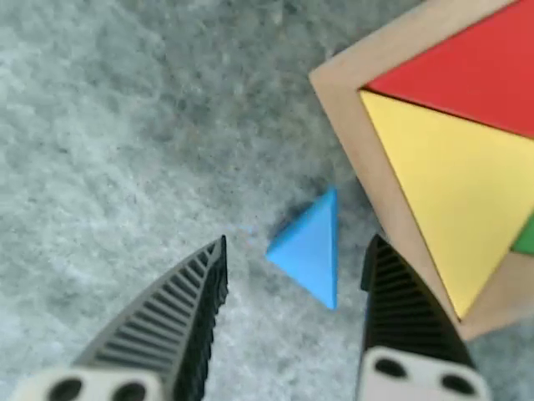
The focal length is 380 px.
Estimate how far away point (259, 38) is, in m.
0.107
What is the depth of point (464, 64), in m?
0.101
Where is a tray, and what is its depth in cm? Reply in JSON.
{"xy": [350, 125], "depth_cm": 11.6}
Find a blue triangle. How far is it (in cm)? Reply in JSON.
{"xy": [310, 247], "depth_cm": 12.6}
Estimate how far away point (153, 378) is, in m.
0.070
